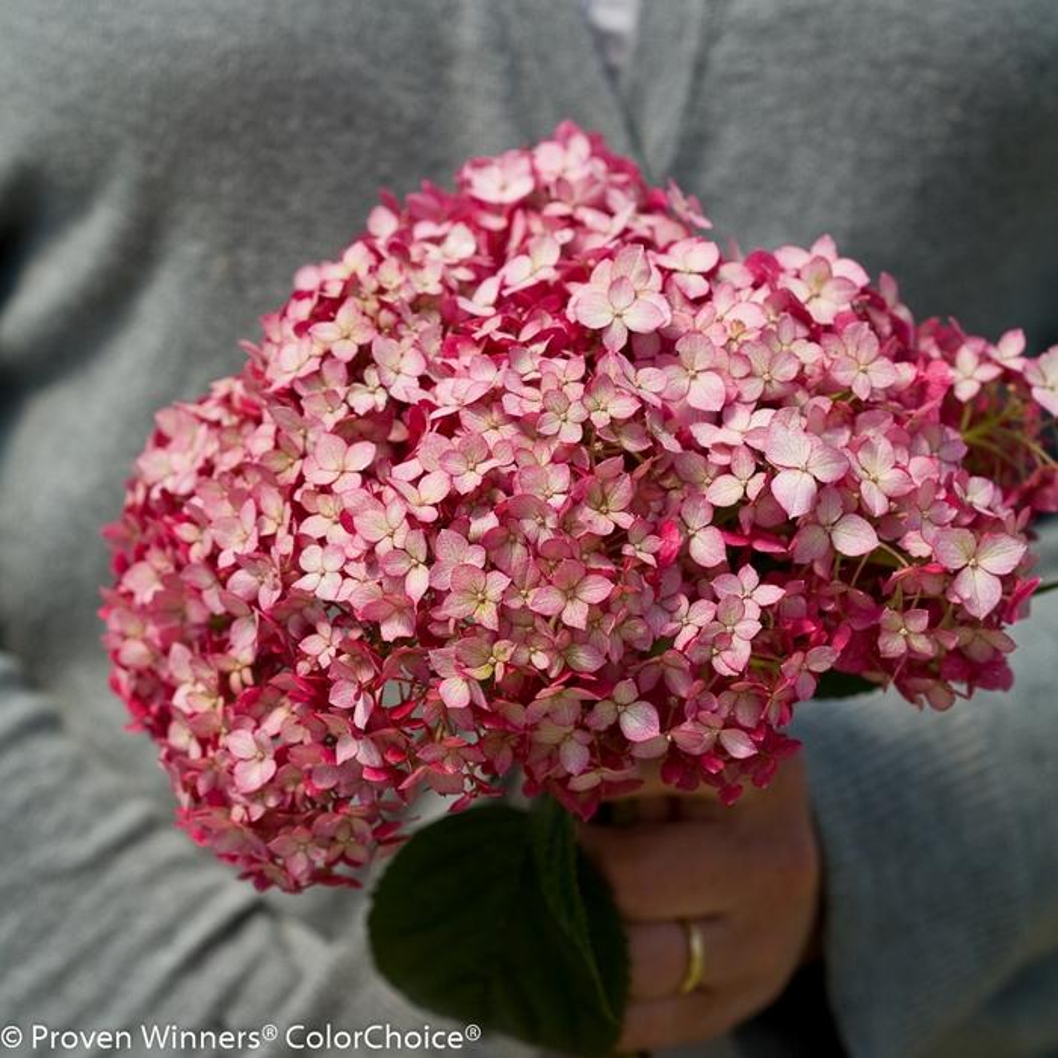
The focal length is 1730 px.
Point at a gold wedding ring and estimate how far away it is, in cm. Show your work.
Position in the image: (692, 957)
Edge pixels: (691, 992), (694, 922)
Size in the image = sqrt((694 - 691)^2 + (992 - 922)^2) = 70 px
True size ≈ 2.2 cm
Depth = focal length * true size / size in the image = 1730 * 2.2 / 70 = 54.4 cm
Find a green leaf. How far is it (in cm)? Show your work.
Position in the image: (572, 903)
Edge pixels: (538, 800), (620, 1017)
Size in the image = sqrt((620 - 538)^2 + (1017 - 800)^2) = 232 px
True size ≈ 6.2 cm
Depth = focal length * true size / size in the image = 1730 * 6.2 / 232 = 46.2 cm
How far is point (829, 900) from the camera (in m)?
0.578
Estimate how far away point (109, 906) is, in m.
0.578
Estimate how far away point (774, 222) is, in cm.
60.3
